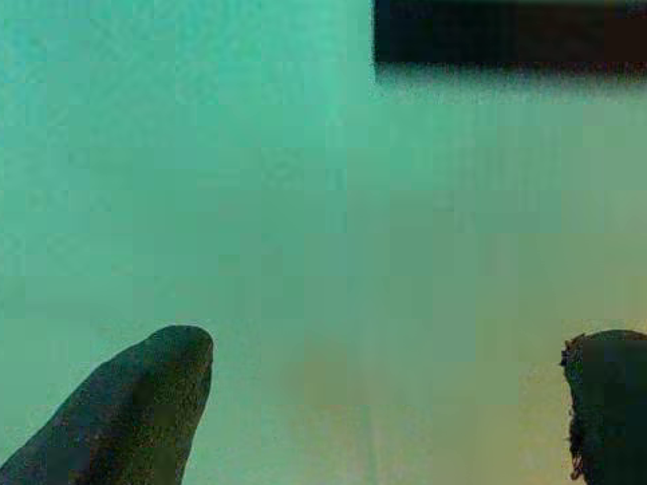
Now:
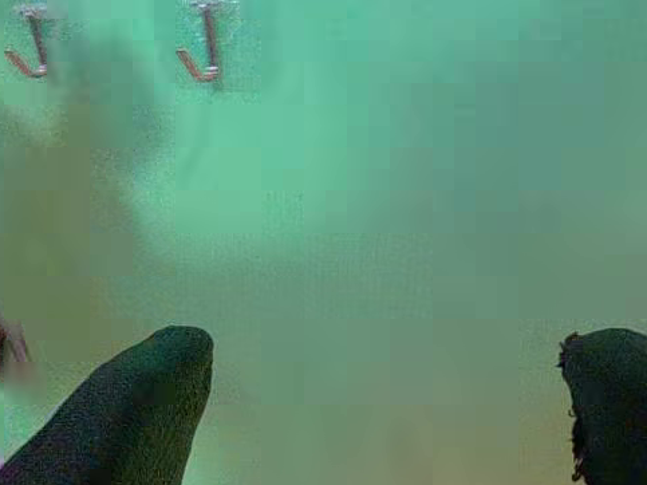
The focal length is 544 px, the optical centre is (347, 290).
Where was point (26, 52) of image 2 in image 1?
out of view
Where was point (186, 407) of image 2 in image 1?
on the gripper
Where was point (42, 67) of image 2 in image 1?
out of view
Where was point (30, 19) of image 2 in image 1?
out of view
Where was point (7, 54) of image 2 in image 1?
out of view
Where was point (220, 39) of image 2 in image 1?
out of view
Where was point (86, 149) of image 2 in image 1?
out of view
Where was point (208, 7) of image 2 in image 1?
out of view
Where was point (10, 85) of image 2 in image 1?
out of view
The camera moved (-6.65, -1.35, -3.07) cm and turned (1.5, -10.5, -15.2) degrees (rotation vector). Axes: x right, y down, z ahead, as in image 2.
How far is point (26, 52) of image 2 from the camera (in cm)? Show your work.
In image 1: out of view, so can't triangulate
Depth ≈ 23.4 cm
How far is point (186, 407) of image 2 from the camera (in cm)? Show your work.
In image 1: it moves with the camera, so can't triangulate
Depth ≈ 8.6 cm
